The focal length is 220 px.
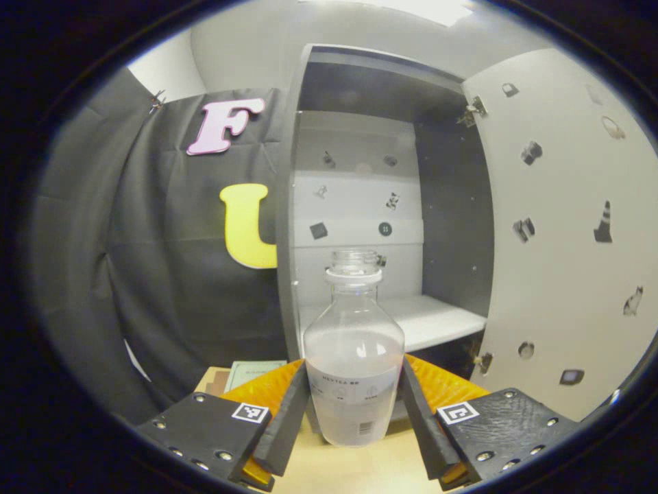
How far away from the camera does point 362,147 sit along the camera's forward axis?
58.3 centimetres

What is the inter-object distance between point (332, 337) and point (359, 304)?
25mm

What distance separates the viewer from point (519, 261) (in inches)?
10.45

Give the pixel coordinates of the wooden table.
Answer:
(356, 471)

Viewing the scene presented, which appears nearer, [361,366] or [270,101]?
[361,366]

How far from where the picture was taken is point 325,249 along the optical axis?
1.852 feet

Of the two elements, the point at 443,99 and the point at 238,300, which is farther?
the point at 238,300

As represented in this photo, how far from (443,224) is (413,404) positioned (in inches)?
20.58

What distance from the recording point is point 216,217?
0.686 m

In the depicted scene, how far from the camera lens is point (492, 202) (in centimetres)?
32.7

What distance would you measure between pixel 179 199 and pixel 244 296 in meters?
0.473

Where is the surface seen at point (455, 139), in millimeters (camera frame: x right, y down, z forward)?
(300, -304, 409)

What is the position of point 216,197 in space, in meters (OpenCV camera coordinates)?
(-0.404, -0.199, 0.691)

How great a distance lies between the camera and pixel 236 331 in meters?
0.683

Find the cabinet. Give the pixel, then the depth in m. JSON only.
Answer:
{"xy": [362, 205], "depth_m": 0.580}

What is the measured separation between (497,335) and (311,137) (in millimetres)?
723

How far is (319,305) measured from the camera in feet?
1.826

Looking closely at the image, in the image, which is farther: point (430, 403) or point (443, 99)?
point (443, 99)

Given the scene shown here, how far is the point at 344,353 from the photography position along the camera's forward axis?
0.320 ft

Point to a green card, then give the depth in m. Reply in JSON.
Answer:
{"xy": [250, 374], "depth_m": 0.514}

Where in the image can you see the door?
(576, 232)
